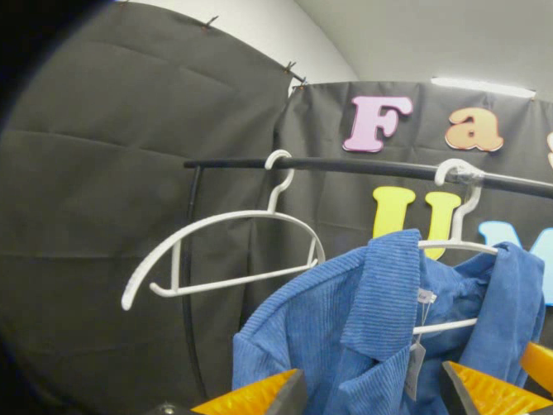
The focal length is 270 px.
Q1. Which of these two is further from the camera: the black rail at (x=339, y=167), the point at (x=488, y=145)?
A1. point at (x=488, y=145)

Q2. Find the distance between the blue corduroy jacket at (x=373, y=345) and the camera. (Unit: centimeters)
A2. 17.9

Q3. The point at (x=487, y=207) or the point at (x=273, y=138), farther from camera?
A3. point at (x=273, y=138)

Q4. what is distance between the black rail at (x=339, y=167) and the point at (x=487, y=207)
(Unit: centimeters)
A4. 76.0

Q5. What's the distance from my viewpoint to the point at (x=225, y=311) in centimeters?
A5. 106.6

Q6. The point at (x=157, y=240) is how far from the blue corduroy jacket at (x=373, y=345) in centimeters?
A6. 86.6

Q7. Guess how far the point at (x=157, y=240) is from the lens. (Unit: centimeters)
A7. 87.7

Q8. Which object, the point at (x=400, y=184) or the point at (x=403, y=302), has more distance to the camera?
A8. point at (x=400, y=184)

